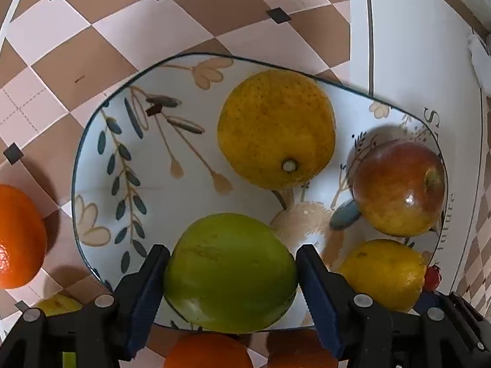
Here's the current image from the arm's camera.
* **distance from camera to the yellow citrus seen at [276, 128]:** 0.102 meters
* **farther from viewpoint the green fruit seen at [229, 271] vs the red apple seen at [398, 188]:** the red apple
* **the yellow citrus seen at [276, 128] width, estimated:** 0.054 meters
